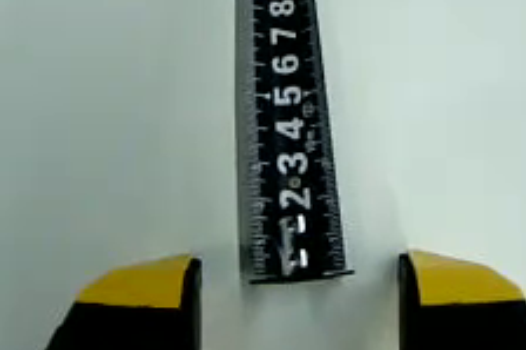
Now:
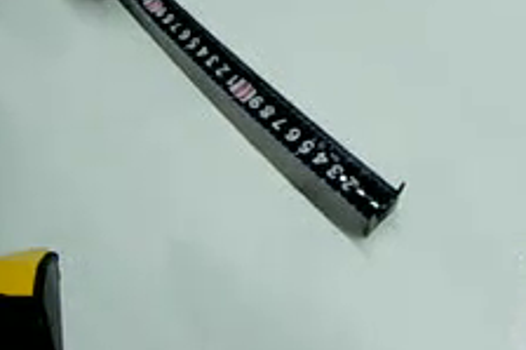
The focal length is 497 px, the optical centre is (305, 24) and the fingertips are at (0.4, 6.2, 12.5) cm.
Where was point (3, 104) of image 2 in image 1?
out of view
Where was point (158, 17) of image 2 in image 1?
out of view
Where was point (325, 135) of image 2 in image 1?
[326, 93]
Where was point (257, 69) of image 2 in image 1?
out of view
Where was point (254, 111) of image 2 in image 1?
out of view
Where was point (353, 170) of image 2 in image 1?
[317, 178]
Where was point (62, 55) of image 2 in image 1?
out of view
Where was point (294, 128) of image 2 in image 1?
[295, 55]
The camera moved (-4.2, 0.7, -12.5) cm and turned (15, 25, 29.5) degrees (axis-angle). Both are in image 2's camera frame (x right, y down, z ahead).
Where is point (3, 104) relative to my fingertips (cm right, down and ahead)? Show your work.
In image 1: out of view, so can't triangulate
Estimated depth ≈ 26.5 cm
Right of the camera ≈ -18.8 cm
Down from the camera ≈ 5.0 cm
From the fingertips = (right, down, depth) − fingertips = (-18.8, 5.0, 26.5) − (0.4, 6.2, 12.5) = (-19.2, -1.2, 14.0) cm
Would closing now pinch that exact spot? no
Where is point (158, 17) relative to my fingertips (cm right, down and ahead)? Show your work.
In image 1: out of view, so can't triangulate
Estimated depth ≈ 31.8 cm
Right of the camera ≈ -9.7 cm
Down from the camera ≈ -0.4 cm
From the fingertips = (right, down, depth) − fingertips = (-9.7, -0.4, 31.8) − (0.4, 6.2, 12.5) = (-10.1, -6.6, 19.3) cm
Would closing now pinch that exact spot? no
